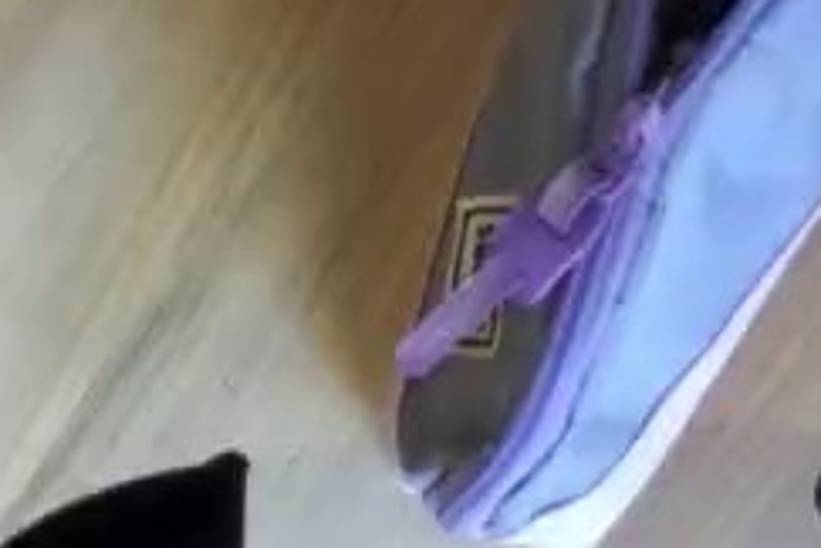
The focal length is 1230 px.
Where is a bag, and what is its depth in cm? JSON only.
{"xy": [707, 52], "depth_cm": 25.3}
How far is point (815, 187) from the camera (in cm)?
29.3
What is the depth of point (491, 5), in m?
0.363
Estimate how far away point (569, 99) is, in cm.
27.5
